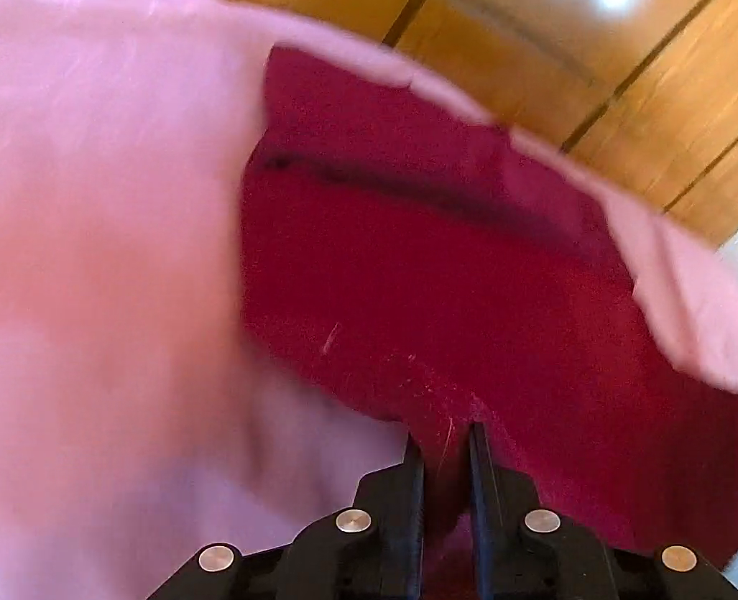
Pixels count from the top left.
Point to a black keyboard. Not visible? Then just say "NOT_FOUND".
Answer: NOT_FOUND
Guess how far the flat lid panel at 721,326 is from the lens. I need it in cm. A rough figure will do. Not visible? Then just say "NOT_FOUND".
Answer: NOT_FOUND
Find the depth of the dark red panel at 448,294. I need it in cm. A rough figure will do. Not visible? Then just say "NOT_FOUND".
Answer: 28 cm
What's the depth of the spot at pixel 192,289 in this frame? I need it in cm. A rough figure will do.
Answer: 21 cm
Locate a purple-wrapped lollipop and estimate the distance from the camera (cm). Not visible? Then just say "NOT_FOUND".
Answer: NOT_FOUND
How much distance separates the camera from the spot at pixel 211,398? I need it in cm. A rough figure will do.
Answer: 18 cm
